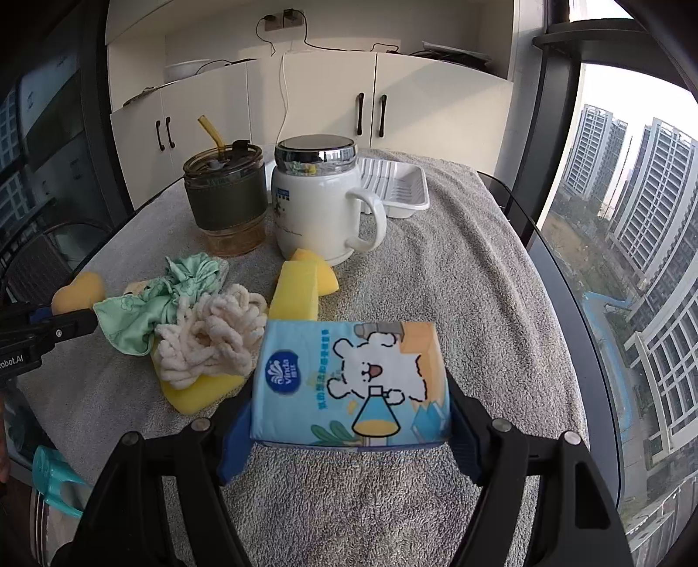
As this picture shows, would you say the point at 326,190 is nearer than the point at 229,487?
No

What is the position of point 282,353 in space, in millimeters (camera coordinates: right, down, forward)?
(-27, 20, 103)

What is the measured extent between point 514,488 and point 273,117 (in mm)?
891

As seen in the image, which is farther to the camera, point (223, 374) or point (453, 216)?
point (453, 216)

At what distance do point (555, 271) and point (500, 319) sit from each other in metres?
0.182

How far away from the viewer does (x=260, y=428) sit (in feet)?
0.278

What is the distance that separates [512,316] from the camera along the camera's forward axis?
0.748ft

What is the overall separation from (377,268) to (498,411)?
17.6cm

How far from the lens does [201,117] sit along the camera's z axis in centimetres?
17.7

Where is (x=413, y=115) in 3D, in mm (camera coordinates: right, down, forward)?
(175, -512, 587)

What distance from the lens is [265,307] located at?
0.170m

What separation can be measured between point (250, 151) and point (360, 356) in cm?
25.6

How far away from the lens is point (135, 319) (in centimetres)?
13.7

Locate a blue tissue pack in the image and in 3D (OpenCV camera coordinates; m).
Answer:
[351, 384], at (0.001, 0.030, 0.094)

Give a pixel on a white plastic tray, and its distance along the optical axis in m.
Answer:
[393,188], 0.415 m

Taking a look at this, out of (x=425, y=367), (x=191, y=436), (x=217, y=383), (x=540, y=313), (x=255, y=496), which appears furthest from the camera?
(x=540, y=313)

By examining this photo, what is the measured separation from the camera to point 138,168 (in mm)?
782

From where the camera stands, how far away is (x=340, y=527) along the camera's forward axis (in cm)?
11.6

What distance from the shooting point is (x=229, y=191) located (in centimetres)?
21.7
